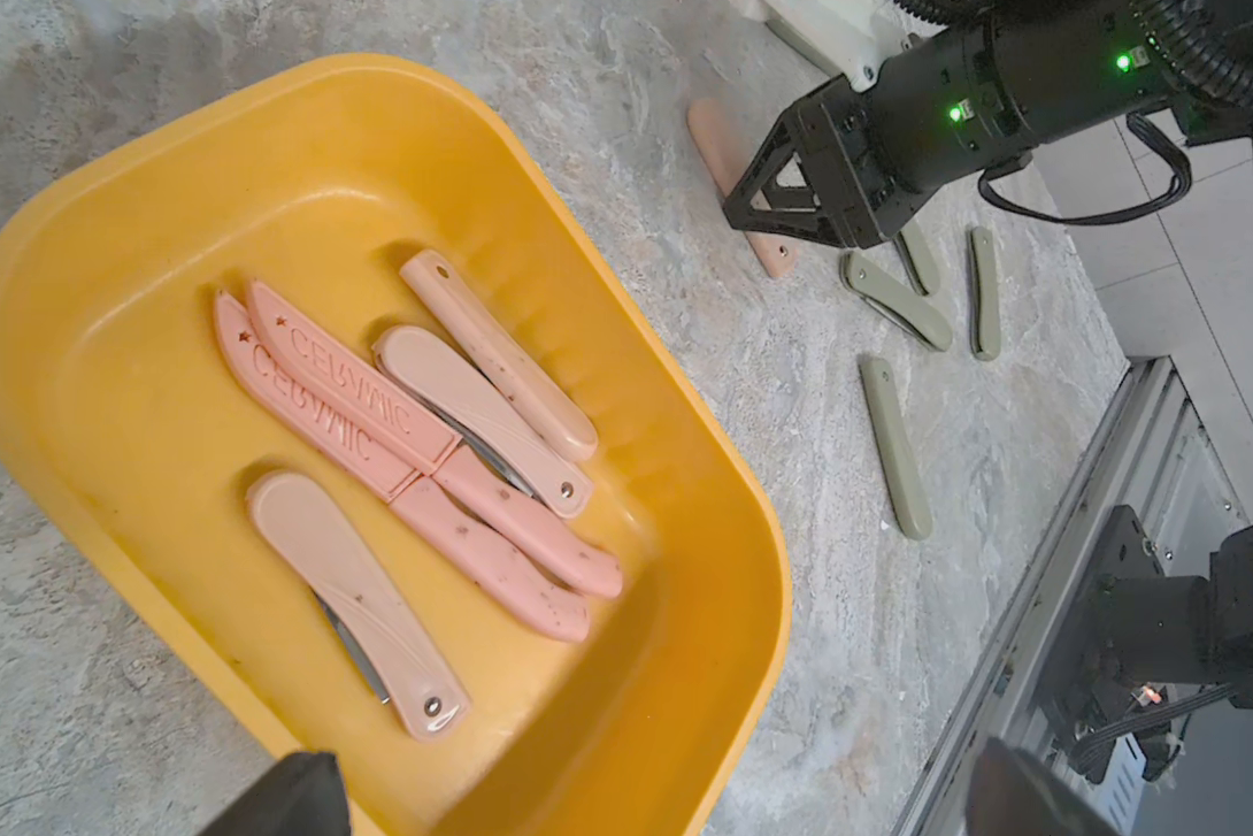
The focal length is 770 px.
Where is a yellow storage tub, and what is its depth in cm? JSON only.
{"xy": [528, 825], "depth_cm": 26.2}
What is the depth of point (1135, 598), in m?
0.490
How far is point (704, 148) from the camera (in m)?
0.405
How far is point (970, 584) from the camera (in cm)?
45.6
